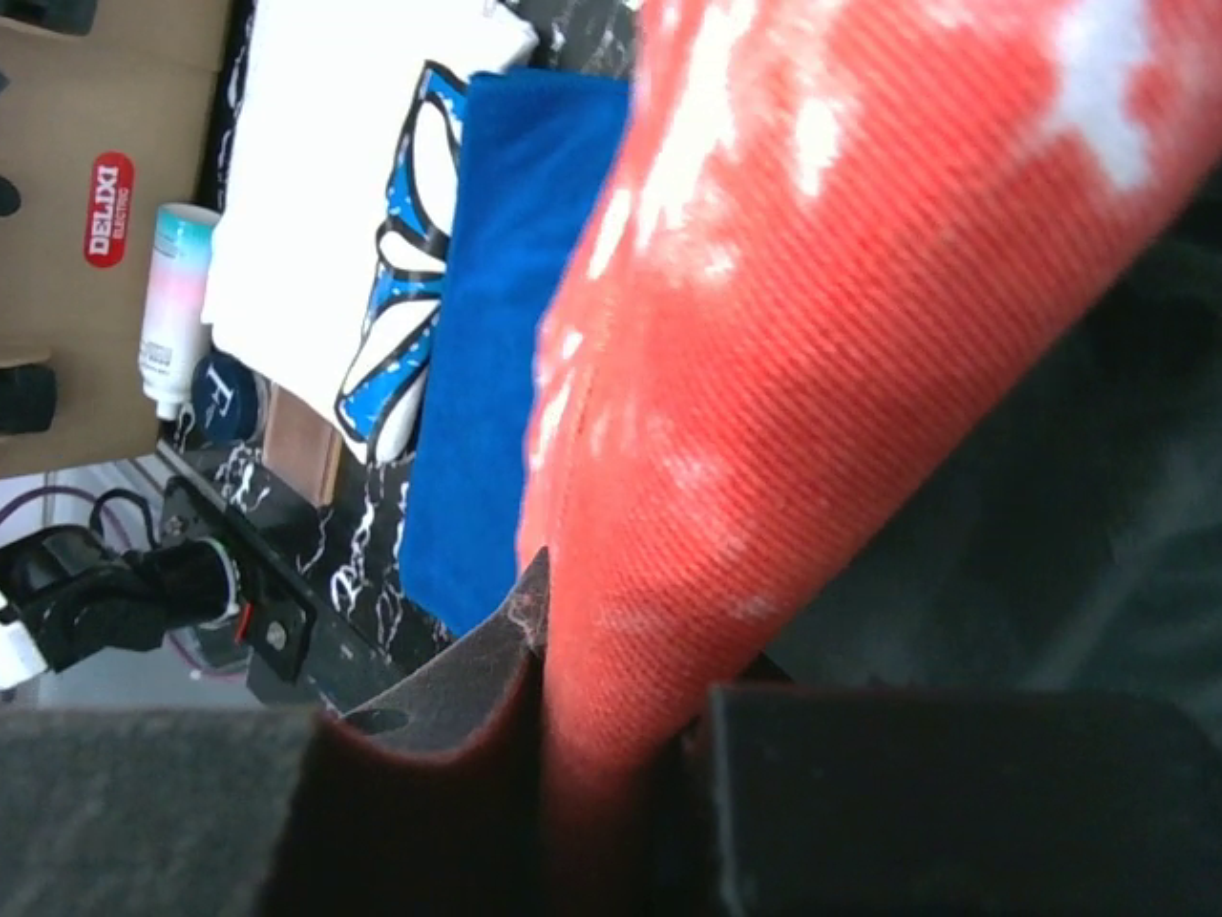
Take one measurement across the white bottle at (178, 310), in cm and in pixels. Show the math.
Physical size: about 15.9 cm
Endpoints: (165, 419), (191, 204)
Size in pixels = sqrt((191 - 165)^2 + (419 - 204)^2) = 217 px
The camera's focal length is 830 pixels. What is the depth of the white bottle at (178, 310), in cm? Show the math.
Distance from the camera = focal length * physical size / size in pixels = 830 * 15.9 / 217 = 60.8 cm
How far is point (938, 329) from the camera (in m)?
0.07
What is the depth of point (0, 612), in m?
0.49
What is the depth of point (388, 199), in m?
0.45
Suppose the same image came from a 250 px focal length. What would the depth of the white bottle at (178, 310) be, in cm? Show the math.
Distance from the camera = focal length * physical size / size in pixels = 250 * 15.9 / 217 = 18.3 cm
